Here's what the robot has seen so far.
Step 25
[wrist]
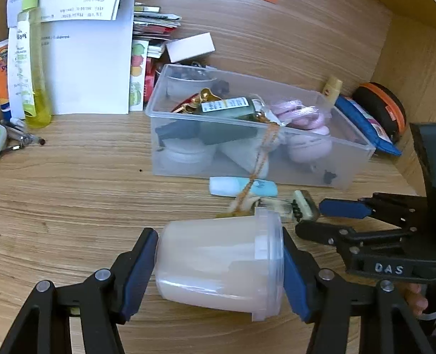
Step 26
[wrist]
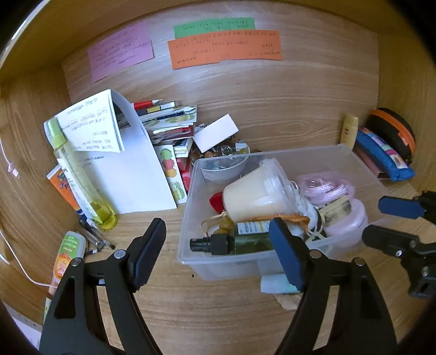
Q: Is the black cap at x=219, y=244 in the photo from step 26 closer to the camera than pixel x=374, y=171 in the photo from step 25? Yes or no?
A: Yes
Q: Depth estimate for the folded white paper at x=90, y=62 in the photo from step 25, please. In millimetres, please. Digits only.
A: 231
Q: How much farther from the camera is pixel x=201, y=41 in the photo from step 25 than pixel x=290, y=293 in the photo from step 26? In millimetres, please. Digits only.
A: 151
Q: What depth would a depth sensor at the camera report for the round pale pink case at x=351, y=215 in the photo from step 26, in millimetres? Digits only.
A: 143
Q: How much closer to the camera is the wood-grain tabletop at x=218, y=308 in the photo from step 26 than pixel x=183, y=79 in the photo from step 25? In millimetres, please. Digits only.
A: 153
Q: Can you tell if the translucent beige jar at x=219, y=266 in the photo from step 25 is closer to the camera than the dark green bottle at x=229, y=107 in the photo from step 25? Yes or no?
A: Yes
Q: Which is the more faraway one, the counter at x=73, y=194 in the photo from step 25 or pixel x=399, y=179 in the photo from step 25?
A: pixel x=399, y=179 in the photo from step 25
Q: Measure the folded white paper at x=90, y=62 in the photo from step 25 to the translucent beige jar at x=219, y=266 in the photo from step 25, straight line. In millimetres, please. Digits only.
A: 293
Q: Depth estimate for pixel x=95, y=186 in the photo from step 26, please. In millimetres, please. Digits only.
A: 242
